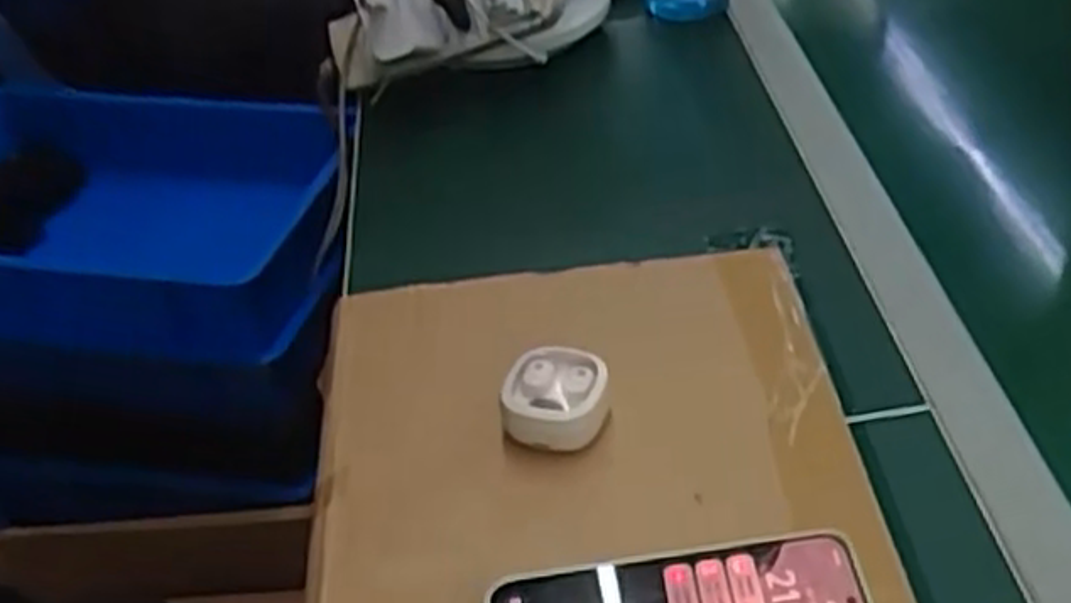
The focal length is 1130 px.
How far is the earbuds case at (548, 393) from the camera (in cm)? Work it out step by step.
Endpoints: (499, 399), (609, 399)
True size ≈ 5.4 cm
Size in the image = 609 - 499 = 110 px
Depth = focal length × true size / size in the image = 1130 × 5.4 / 110 = 55.5 cm
